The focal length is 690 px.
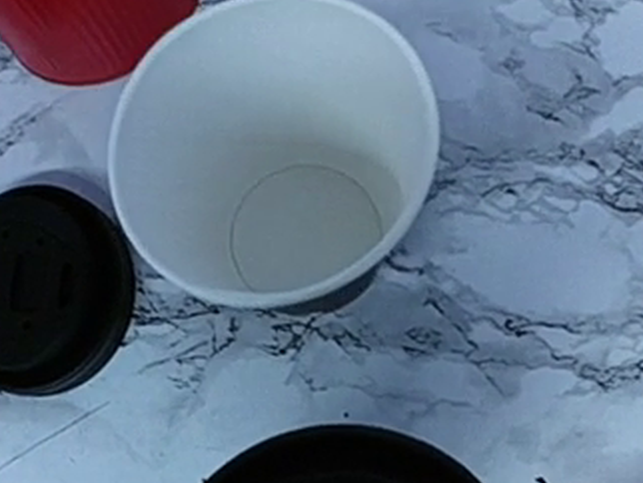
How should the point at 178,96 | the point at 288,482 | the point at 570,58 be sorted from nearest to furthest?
the point at 288,482, the point at 178,96, the point at 570,58

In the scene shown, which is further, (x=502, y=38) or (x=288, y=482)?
(x=502, y=38)

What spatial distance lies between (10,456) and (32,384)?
0.040 m

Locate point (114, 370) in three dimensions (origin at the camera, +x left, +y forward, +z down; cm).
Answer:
(8.5, 27.3, 5.3)

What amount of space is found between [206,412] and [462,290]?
0.370 feet

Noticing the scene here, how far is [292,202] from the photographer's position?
278mm

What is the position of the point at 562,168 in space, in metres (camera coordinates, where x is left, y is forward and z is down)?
(-0.103, 0.282, -0.031)

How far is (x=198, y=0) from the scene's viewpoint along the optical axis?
314 millimetres

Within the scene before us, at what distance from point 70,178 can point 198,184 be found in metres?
0.094

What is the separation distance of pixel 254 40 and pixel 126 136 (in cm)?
5.0

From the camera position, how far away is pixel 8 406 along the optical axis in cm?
27.2

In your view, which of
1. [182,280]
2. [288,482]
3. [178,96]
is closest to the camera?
[288,482]

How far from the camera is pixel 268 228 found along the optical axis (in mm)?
276

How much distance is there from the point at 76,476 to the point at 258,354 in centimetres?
9.3

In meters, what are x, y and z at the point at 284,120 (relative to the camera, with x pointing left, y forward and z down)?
(0.014, 0.251, -0.044)

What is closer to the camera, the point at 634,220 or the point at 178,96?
the point at 178,96

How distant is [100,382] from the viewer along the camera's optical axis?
0.892 feet

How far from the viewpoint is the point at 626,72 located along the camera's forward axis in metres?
0.291

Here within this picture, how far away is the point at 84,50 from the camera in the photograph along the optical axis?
281mm

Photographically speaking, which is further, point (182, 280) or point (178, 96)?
point (178, 96)

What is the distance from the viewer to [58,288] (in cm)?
25.4

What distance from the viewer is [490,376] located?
0.262 m

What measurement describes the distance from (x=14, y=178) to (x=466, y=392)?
22.0 centimetres
